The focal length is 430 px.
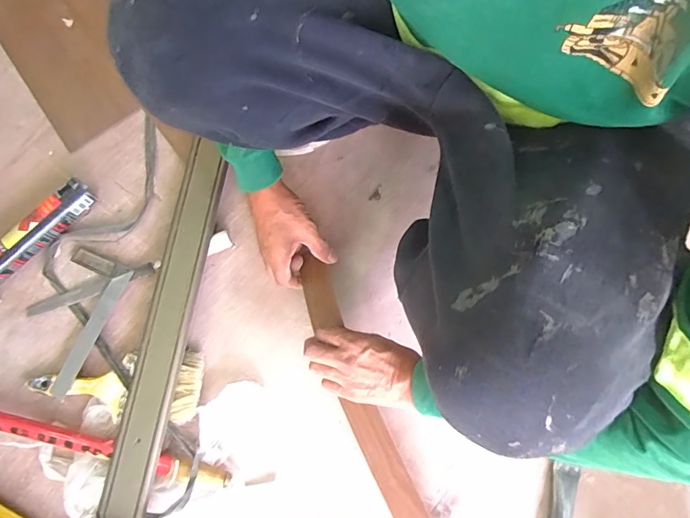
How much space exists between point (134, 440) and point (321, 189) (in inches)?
17.29

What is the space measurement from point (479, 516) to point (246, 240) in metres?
0.505

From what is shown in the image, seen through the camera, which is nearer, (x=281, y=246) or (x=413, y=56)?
(x=413, y=56)

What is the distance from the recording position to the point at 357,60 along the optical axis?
33.4 cm

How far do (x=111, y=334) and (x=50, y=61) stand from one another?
462 mm

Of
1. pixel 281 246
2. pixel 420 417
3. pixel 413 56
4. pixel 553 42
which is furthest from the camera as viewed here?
pixel 420 417

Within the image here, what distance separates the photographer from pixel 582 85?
275mm

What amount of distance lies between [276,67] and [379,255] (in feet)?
1.289

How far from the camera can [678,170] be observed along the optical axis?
0.315 metres

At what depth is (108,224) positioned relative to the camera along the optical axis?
64.3 centimetres

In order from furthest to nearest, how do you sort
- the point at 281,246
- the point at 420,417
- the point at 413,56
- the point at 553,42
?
the point at 420,417, the point at 281,246, the point at 413,56, the point at 553,42

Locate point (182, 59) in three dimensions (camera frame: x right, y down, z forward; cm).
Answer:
(-10.1, -12.3, 26.1)

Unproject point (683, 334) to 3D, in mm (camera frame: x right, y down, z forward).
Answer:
(200, 45, 270)

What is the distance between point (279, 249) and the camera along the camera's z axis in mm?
560

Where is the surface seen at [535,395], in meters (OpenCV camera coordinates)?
(0.108, 0.077, 0.252)

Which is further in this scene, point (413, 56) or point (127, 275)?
point (127, 275)

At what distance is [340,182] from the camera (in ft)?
2.242

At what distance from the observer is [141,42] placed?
0.889 ft

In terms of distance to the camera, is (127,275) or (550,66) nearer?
(550,66)

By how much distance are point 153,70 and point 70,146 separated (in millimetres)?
499

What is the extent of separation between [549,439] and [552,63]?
229 millimetres

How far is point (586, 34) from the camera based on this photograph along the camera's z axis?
9.23 inches

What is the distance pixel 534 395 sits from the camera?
252 millimetres
